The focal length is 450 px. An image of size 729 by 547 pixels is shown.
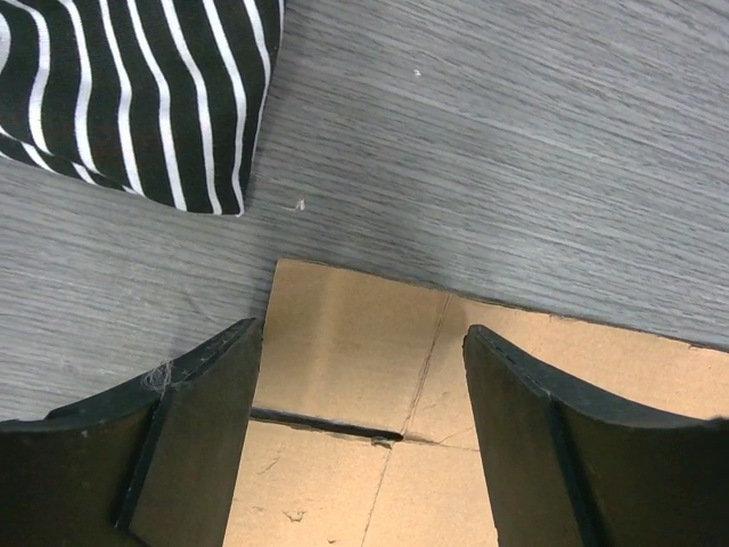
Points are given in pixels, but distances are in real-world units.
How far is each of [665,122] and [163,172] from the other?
159 millimetres

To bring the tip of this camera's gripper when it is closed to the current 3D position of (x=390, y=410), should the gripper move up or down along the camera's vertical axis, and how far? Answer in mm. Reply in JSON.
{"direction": "down", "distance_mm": 33}

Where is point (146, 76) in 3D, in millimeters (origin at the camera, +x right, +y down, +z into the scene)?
(-54, -49, 108)

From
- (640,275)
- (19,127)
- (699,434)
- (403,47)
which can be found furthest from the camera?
(640,275)

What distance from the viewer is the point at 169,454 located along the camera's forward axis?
8.1cm

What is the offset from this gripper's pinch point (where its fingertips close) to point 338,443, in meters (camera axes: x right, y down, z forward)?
(-0.008, 0.046, 0.017)

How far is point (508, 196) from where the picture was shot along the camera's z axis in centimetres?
14.9

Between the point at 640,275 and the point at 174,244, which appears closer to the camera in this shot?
the point at 174,244

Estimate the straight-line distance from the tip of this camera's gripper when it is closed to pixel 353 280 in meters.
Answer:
0.015

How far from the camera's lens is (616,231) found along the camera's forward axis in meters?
0.157

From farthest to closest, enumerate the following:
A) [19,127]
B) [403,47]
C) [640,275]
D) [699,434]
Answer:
1. [640,275]
2. [403,47]
3. [19,127]
4. [699,434]

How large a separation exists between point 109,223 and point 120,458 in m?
0.093

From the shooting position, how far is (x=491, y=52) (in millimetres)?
136

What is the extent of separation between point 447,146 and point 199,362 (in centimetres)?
9.7

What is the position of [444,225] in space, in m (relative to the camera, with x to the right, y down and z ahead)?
(0.027, -0.017, 0.149)

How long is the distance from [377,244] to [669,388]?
5.27 inches

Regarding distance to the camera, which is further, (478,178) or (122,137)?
(478,178)

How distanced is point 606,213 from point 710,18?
2.64 inches

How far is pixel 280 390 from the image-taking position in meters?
0.158

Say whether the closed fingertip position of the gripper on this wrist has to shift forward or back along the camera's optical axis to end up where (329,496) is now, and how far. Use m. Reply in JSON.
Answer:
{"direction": "forward", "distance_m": 0.022}

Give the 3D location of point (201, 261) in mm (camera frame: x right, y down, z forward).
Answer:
(-53, -5, 143)

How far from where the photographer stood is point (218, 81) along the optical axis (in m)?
0.110

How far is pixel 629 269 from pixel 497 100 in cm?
7.9

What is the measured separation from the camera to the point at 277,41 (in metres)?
0.114

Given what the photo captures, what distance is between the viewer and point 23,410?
5.85 inches

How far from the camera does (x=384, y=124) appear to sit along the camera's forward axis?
0.454 ft

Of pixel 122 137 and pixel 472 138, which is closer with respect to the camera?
pixel 122 137
